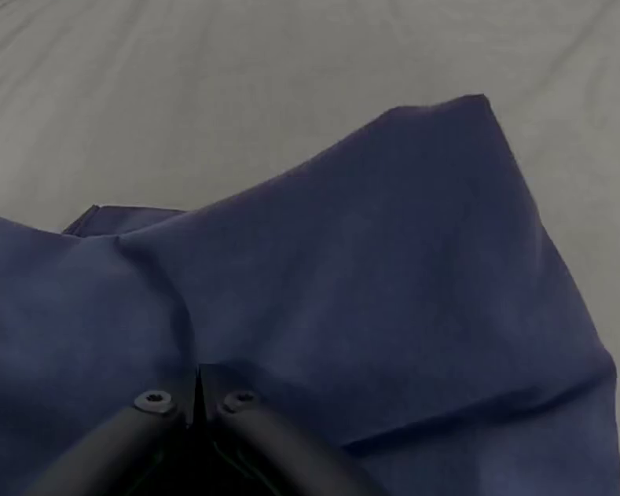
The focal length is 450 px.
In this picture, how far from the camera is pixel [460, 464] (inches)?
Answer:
Around 4.7 inches.
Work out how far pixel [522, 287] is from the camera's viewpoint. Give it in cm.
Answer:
Around 13.8 centimeters.
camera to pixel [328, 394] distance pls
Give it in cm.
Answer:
Around 12.6 centimeters.
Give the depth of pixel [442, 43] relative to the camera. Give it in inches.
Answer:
Around 10.7 inches.
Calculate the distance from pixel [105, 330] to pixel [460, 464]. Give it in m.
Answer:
Around 0.117 meters.
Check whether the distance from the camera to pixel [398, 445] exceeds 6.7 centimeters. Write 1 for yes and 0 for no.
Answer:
1
